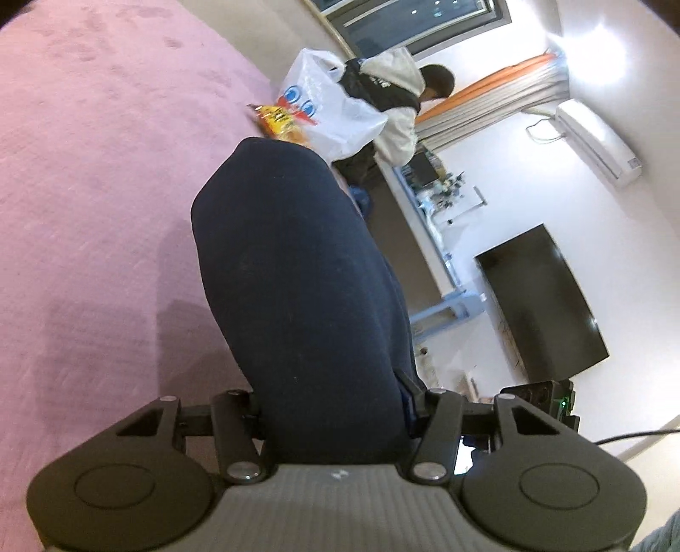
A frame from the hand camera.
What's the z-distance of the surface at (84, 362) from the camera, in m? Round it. Roughly 0.18 m.
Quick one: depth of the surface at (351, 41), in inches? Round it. Roughly 59 in.
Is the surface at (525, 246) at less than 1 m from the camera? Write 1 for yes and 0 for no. 0
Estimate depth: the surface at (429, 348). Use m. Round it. Roughly 1.96 m.
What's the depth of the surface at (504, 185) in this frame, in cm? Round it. Roughly 195 cm.
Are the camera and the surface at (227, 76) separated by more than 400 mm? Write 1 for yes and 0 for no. 1
